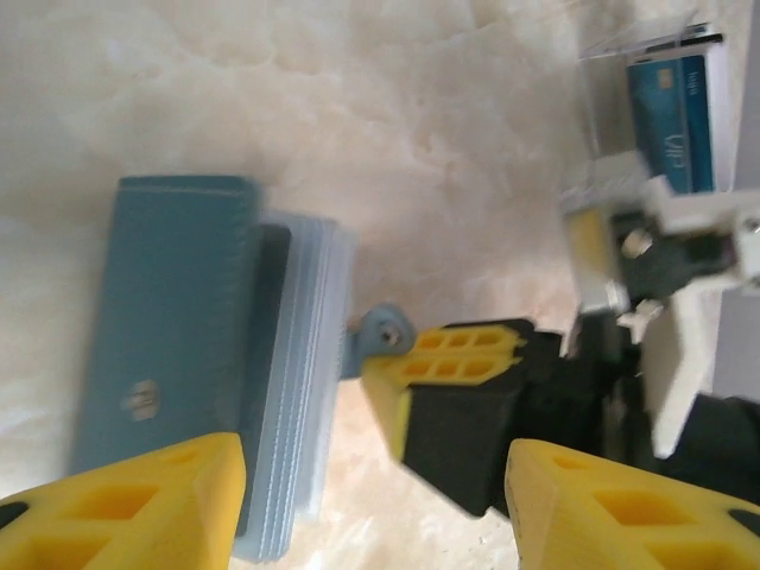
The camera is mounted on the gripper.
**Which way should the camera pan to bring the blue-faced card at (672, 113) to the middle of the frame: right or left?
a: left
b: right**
b

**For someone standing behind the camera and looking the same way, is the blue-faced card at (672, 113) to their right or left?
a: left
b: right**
b

